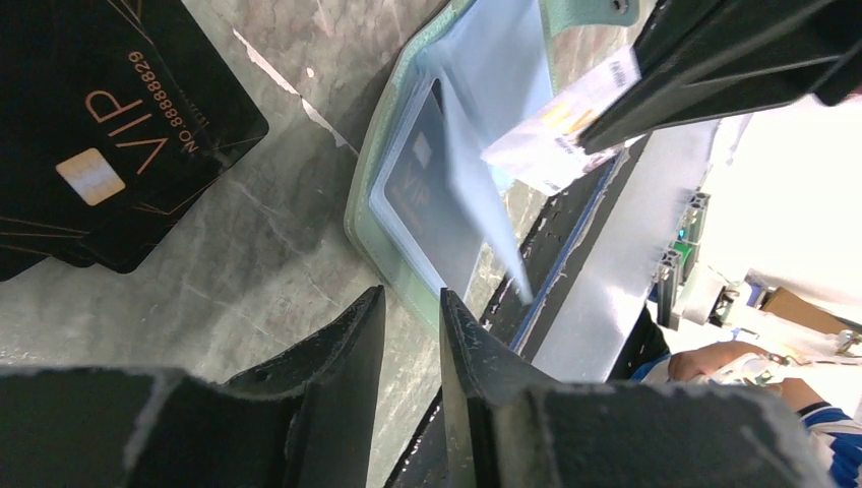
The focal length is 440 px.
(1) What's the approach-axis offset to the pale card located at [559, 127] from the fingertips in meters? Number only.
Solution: 0.052
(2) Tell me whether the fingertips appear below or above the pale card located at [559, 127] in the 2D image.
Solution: Below
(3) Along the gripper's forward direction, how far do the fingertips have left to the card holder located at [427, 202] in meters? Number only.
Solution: 0.058
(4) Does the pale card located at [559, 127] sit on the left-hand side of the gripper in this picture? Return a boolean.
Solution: False
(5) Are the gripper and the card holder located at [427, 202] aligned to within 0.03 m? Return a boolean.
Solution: True
